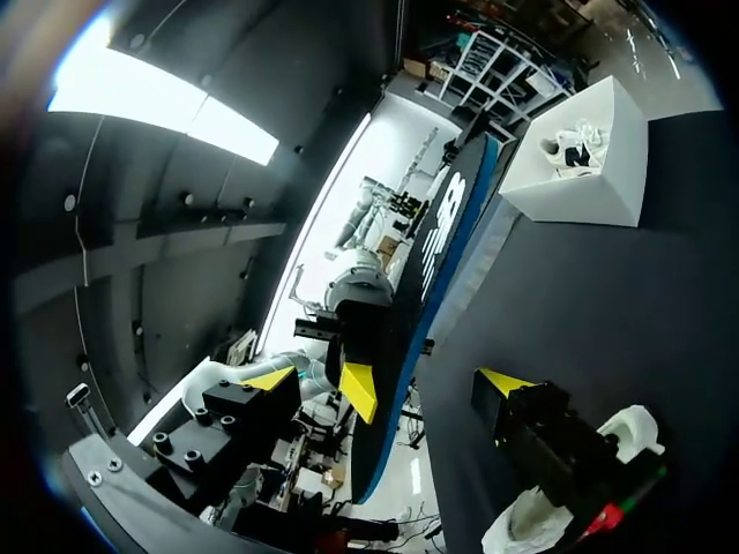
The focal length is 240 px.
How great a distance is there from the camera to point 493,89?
8.821 feet

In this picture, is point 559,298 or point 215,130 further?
point 215,130

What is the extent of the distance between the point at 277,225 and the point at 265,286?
1.431m

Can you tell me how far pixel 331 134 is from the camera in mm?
4013

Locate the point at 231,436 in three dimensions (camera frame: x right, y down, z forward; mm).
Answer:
(-46, 46, 50)

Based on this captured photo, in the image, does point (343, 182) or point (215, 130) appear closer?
point (215, 130)

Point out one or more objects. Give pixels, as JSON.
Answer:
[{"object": "insole", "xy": [445, 219]}]

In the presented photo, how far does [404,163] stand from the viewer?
4.259 metres

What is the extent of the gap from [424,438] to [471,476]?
5.802 feet

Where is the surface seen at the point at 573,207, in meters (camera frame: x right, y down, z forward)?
(0.378, -0.156, 0.367)

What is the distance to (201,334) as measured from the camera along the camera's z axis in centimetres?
360.1

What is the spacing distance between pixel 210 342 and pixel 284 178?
371.5cm

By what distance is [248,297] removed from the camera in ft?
15.874

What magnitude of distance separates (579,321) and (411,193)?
162.43 inches

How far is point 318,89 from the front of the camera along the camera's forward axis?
309.5 cm

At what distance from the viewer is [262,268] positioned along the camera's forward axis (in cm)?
470.4

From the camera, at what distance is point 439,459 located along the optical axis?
18.37 inches
